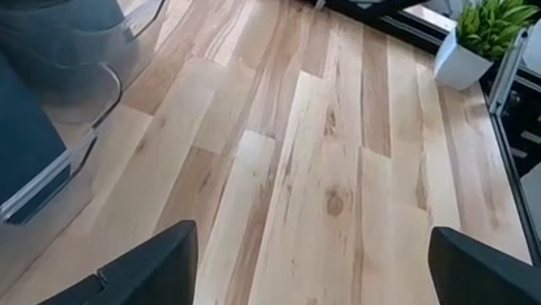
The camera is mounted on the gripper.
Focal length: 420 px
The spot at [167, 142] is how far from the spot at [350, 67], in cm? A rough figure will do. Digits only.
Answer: 32
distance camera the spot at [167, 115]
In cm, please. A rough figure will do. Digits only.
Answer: 44
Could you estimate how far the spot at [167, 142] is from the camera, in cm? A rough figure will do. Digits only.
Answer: 41
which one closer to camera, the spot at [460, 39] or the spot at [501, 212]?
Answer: spot at [501, 212]
